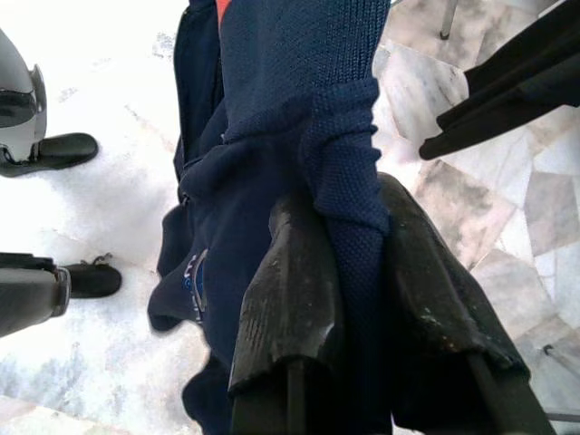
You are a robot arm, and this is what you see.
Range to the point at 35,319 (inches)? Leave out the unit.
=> 15.3
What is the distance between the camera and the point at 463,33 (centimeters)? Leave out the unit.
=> 117.4
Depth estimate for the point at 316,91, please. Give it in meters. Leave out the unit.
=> 0.075
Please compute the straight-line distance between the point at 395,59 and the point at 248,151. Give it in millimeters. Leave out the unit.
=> 1103
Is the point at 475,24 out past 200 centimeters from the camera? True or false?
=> False.
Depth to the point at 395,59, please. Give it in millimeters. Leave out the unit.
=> 1077
